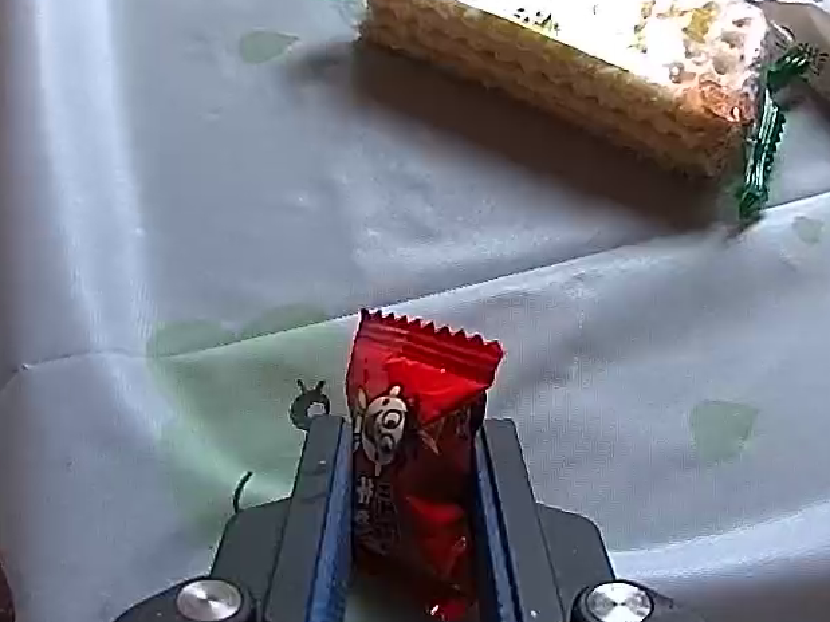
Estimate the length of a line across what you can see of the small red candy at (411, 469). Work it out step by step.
Actual span ≈ 3.9 cm
Edges: (399, 578), (428, 322)
Apparent span = √((428 − 399)² + (578 − 322)²) = 258 px
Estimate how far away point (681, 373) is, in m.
0.138
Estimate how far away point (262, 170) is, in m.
0.161
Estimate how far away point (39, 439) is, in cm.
12.1
